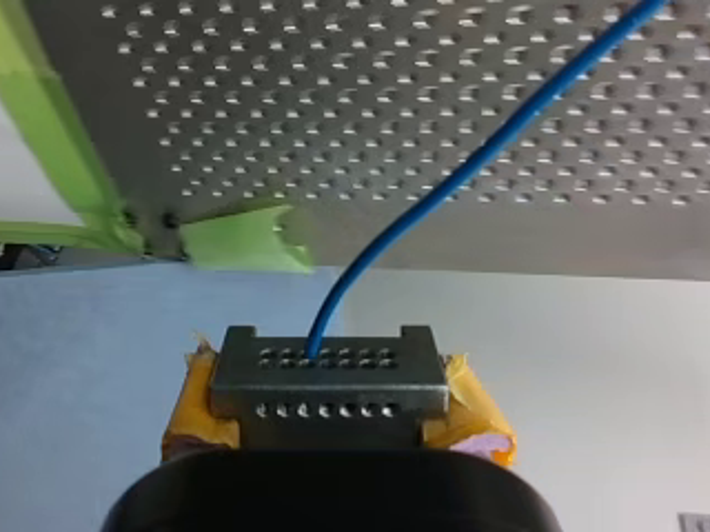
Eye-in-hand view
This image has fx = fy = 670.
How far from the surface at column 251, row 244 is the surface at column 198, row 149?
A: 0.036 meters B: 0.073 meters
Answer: B
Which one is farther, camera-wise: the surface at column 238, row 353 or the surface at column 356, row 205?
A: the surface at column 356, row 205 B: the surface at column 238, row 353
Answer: A
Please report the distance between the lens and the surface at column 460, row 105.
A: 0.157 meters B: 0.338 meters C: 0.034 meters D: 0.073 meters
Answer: B
